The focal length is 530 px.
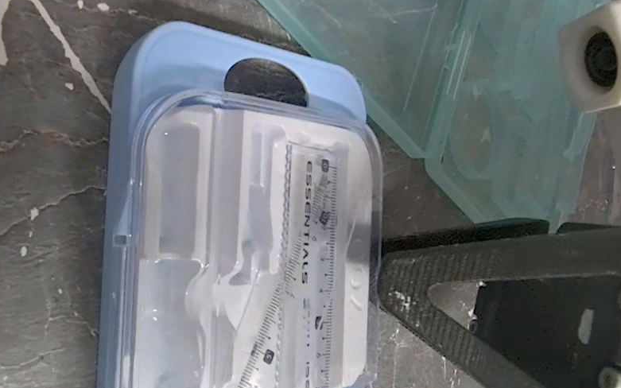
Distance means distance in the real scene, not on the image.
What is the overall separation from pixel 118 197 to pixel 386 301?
0.292 ft

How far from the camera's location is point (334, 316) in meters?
0.194

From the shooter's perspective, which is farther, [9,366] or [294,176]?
[294,176]

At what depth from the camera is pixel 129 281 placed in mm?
135

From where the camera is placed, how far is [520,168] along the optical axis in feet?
1.136

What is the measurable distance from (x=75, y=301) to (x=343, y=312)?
9.5 centimetres

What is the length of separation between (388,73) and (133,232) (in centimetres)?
15.1

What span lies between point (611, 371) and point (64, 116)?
164 millimetres

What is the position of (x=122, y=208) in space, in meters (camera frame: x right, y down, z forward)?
(-0.051, 0.004, 0.136)

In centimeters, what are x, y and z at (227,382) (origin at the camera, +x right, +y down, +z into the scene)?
(-2.6, 5.3, 16.1)

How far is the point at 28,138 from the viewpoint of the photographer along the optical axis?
0.130m

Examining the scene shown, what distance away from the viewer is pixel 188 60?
0.505 ft

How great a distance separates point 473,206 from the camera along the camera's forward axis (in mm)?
307

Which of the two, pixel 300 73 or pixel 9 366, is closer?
pixel 9 366

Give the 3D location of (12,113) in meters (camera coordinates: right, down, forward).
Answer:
(-0.078, -0.020, 0.127)

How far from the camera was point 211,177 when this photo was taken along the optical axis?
0.153 meters

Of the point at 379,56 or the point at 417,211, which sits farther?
the point at 417,211

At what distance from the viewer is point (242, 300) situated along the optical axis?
16.3cm

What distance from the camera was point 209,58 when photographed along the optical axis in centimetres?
16.0

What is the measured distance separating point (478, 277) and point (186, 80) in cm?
10.3

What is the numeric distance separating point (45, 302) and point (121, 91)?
0.194 ft

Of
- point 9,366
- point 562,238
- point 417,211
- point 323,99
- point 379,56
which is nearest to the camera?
point 9,366

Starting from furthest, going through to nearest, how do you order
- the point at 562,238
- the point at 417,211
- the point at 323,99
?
the point at 417,211
the point at 323,99
the point at 562,238
